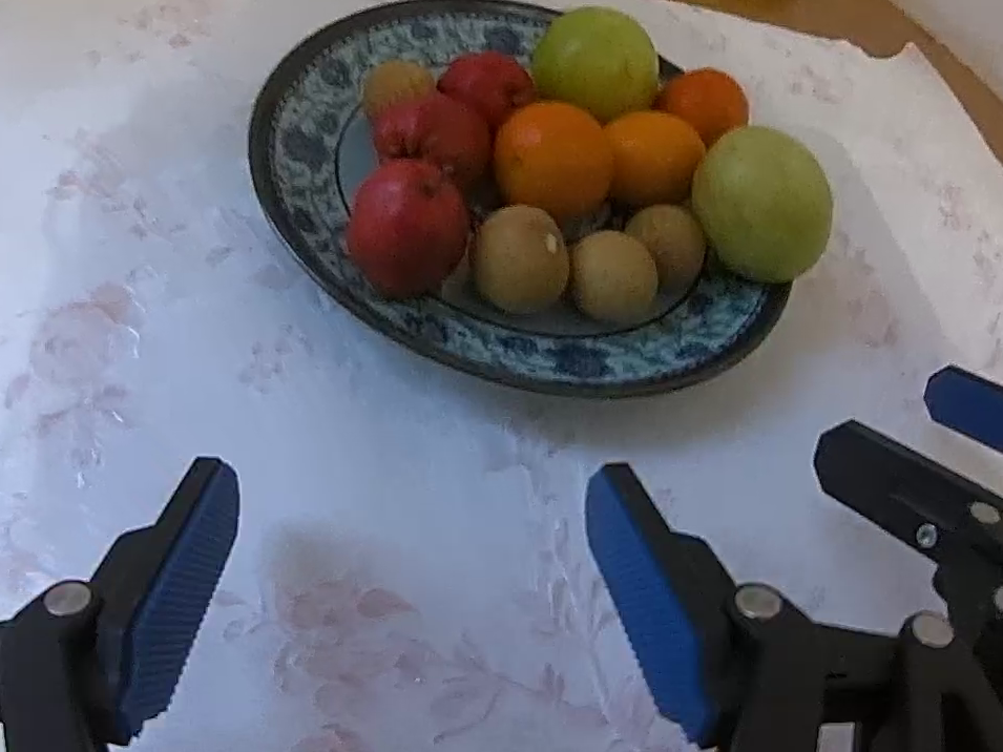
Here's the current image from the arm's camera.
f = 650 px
Input: To get to the large yellow-green round fruit seen at 758,190, must the patterned plate seen at 309,133 move right or left in the picture?
Output: Right
Input: Would a finger opening of 57 millimeters be too small for the red apple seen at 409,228? (Y/N)
Output: N
Input: Horizontal position check: is the red apple right or left of the large yellow-green round fruit seen at 758,190 in the image?
Output: Left
